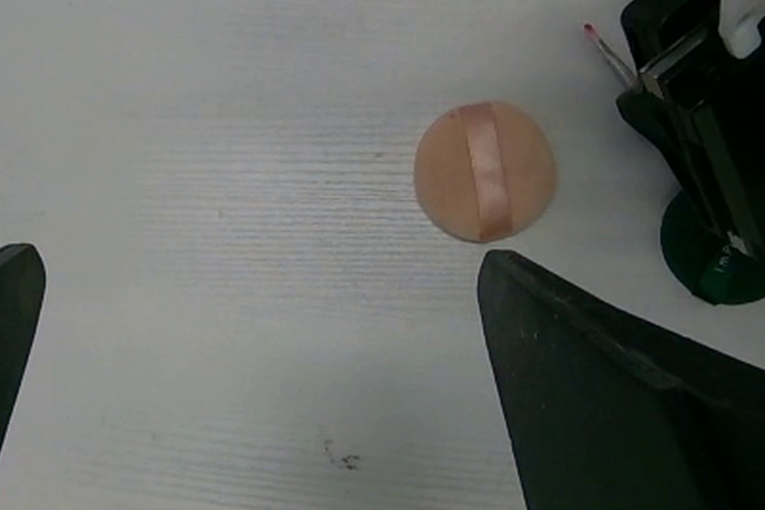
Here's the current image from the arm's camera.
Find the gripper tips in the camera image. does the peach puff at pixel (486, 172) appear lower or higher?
higher
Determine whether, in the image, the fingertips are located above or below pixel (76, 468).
above
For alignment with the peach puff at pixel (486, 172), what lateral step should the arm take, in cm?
right 8.7 cm
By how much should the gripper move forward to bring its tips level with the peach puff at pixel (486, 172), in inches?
approx. 4.6 in
